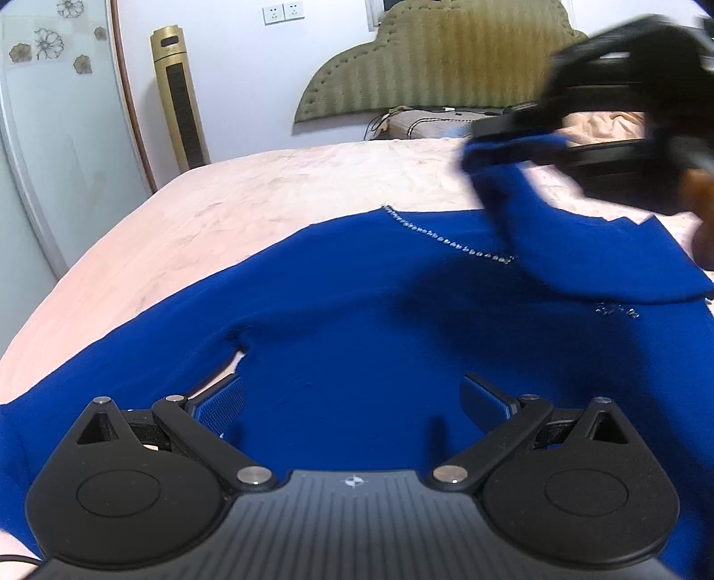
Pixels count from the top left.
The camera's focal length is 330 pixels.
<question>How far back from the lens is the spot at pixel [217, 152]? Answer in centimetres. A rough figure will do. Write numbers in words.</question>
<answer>One hundred thirty-one centimetres.</answer>
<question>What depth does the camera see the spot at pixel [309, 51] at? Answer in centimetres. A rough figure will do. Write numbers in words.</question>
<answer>One hundred twelve centimetres.</answer>
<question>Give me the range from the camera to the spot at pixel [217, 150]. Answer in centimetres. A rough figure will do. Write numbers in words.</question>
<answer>One hundred thirty-one centimetres.</answer>
